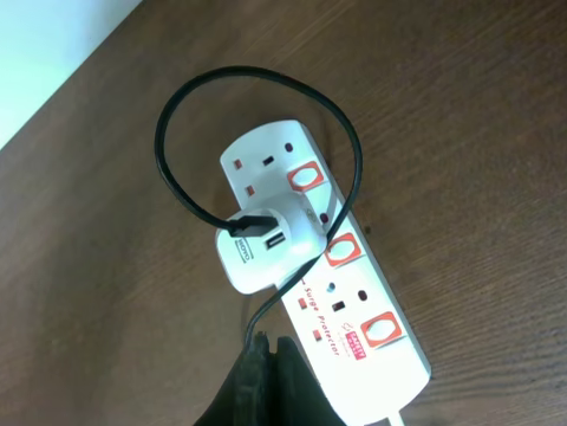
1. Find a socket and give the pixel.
(356, 295)
